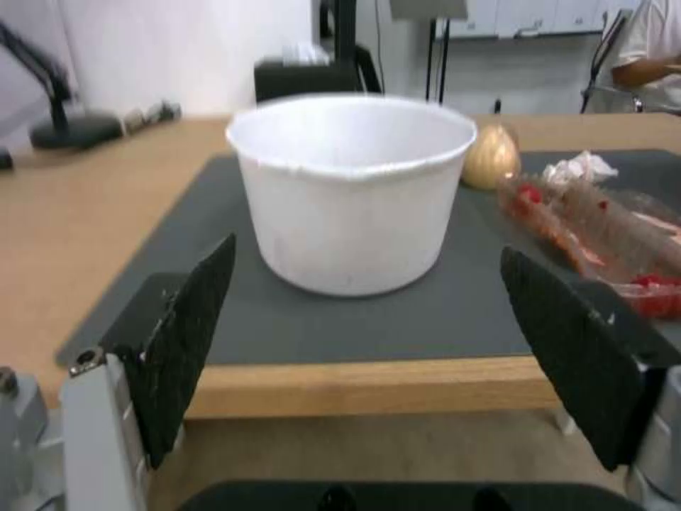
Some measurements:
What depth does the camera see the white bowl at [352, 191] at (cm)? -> approximately 25.0cm
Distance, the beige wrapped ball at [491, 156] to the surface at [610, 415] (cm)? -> approximately 41.8cm
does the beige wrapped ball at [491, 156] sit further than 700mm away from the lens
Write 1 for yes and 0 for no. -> 0
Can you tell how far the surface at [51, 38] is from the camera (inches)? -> approximately 29.5in
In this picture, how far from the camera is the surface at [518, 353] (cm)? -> approximately 25.2cm
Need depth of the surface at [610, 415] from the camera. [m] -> approximately 0.079m
